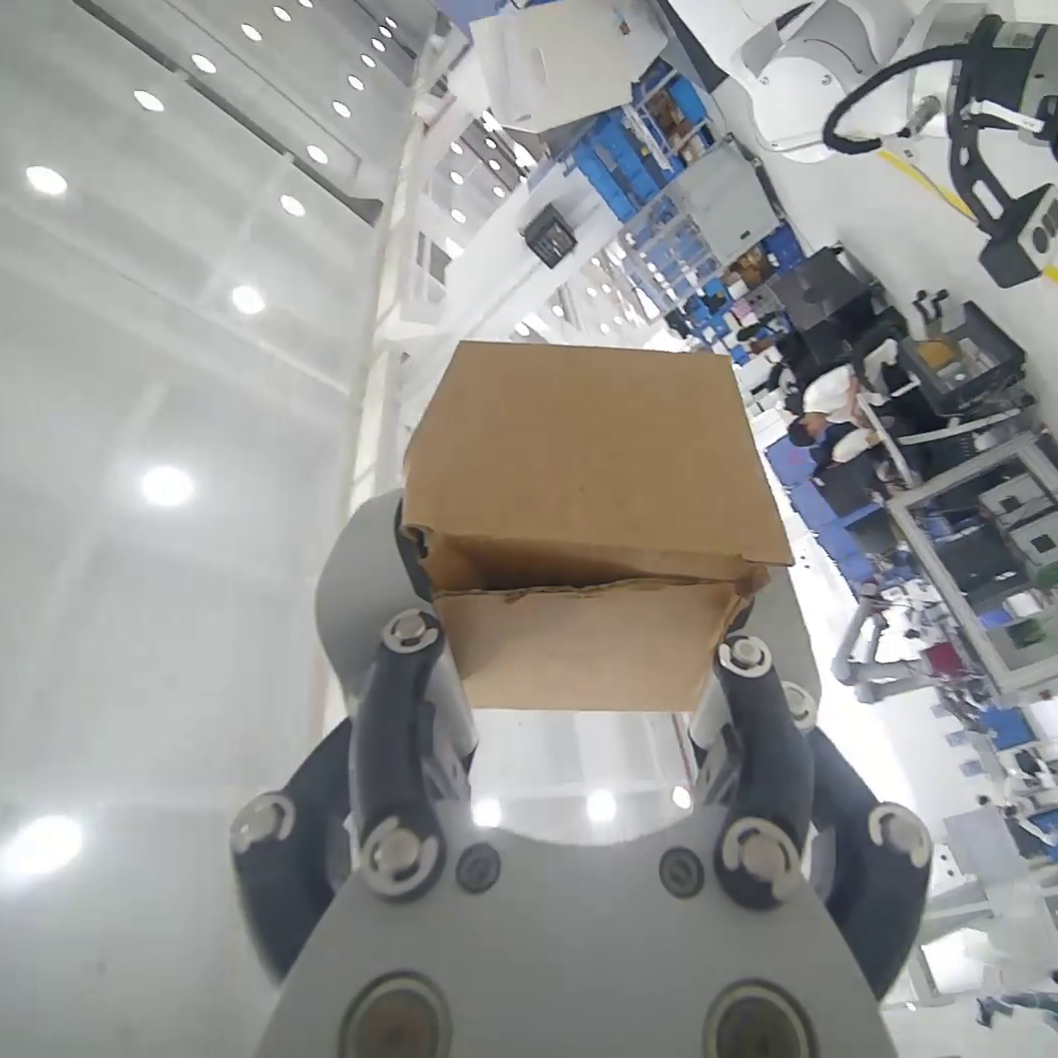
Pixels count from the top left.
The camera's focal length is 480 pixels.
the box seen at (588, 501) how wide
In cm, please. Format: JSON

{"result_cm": 7.8}

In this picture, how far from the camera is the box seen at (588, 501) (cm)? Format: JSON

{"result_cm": 10.2}

